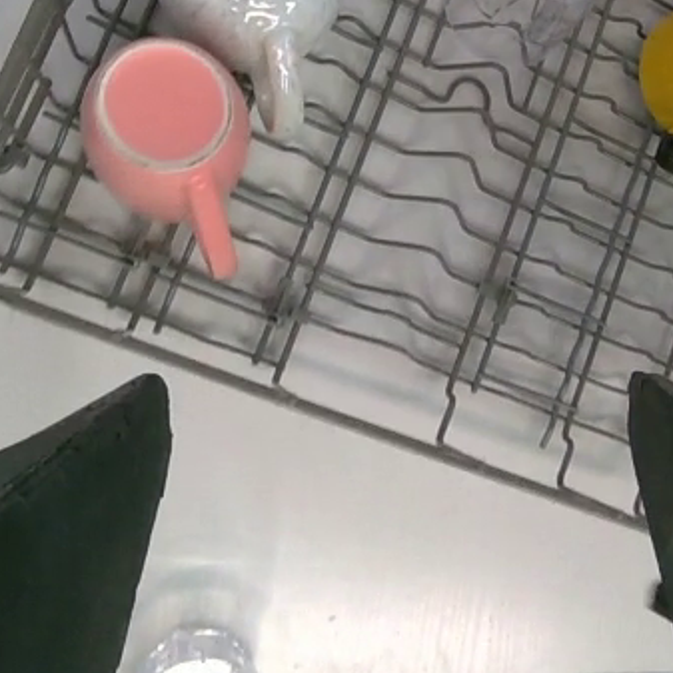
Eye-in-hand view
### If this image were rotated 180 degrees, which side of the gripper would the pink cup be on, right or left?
right

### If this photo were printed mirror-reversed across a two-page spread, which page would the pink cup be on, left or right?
right

